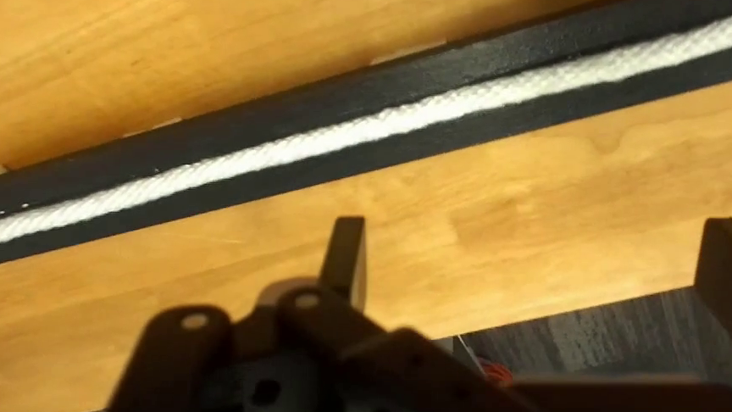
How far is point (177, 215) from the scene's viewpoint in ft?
1.528

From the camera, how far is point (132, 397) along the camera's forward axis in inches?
3.70

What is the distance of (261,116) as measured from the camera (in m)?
0.404

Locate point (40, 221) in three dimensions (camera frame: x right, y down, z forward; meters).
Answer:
(-0.233, 0.010, 0.472)

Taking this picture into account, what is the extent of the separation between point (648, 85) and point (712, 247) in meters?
0.235

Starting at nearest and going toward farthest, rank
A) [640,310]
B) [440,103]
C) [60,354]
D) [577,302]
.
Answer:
[440,103] < [577,302] < [60,354] < [640,310]

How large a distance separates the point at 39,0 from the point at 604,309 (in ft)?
4.533

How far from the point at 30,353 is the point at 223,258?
27.5 cm

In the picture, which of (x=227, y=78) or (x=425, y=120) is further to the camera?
(x=227, y=78)

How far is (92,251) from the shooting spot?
58.5cm

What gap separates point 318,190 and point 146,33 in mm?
169

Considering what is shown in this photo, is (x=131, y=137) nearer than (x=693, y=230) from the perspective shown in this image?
Yes

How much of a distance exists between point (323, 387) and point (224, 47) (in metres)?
0.364

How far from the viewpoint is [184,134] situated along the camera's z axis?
421 millimetres

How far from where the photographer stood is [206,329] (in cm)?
10.8

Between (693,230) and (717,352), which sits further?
(717,352)

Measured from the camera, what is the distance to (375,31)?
41.6 centimetres

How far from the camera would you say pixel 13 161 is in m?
0.532

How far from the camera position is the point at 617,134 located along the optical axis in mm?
437

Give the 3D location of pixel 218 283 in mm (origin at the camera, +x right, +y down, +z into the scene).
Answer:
(-134, 70, 590)

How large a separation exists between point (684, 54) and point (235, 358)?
320 millimetres

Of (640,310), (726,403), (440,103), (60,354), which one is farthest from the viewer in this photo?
(640,310)

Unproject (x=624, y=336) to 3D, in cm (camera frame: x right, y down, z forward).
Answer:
(65.3, 33.0, 153.5)
